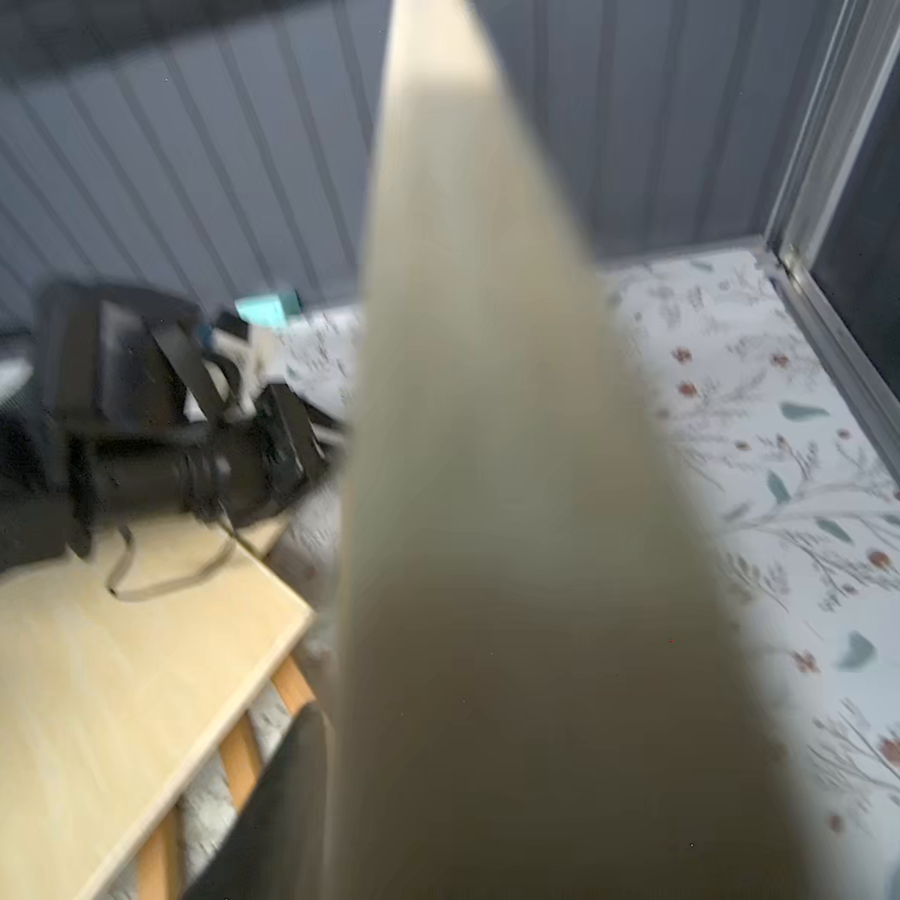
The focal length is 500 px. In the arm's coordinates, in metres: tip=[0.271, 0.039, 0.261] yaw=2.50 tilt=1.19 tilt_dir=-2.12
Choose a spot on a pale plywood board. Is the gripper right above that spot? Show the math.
Pale plywood board: at (25, 723)
Spot straight below the gripper: (504, 853)
Error right in the picture ~ -0.298 m
Error up in the picture ~ 0.061 m
Picture right, in the arm's axes = (cos(yaw), sin(yaw)) = (cos(2.50), sin(2.50)) = (-0.801, 0.598)
Picture up, in the arm's axes = (-sin(yaw), cos(yaw)) = (-0.598, -0.801)
Move = error right * picture right + error up * picture up = -0.298 * (-0.801, 0.598) + 0.061 * (-0.598, -0.801) = (0.202, -0.227) m
Goal = tip + move = (0.271, 0.039) + (0.202, -0.227) = (0.473, -0.188) m
Length of the move = sqrt(0.202**2 + (-0.227)**2) = 0.304 m
Lined up (within 0.02 m)? 0.304 >= 0.02, so no
